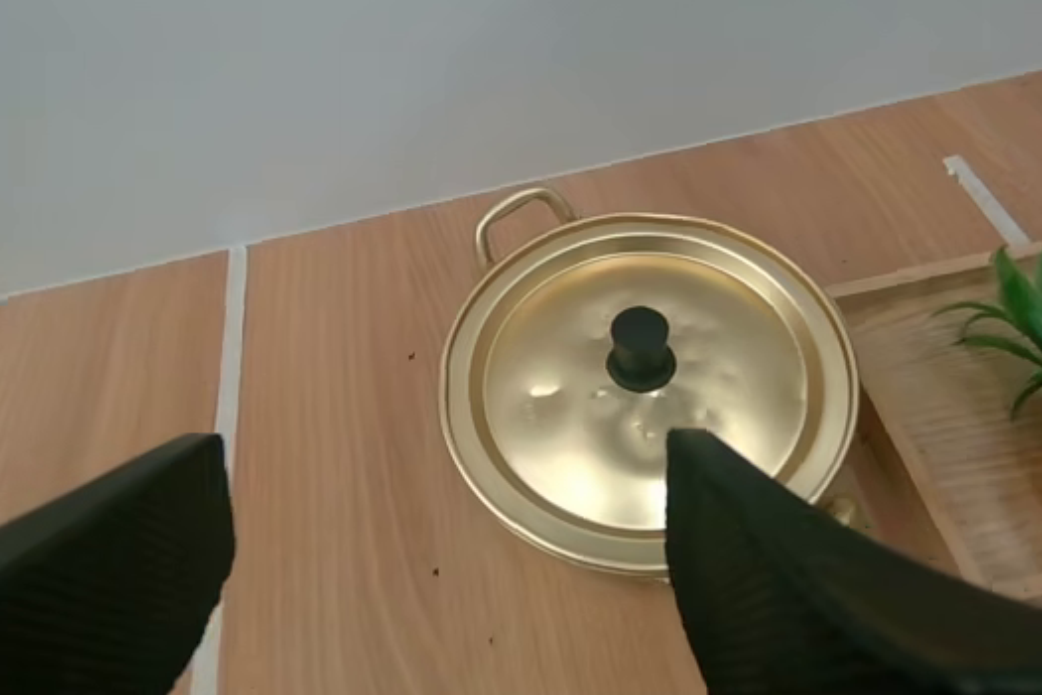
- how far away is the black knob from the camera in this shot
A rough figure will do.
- Its depth is about 29 centimetres.
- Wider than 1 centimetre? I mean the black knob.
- yes
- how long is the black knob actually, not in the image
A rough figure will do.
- My estimate is 3 centimetres.
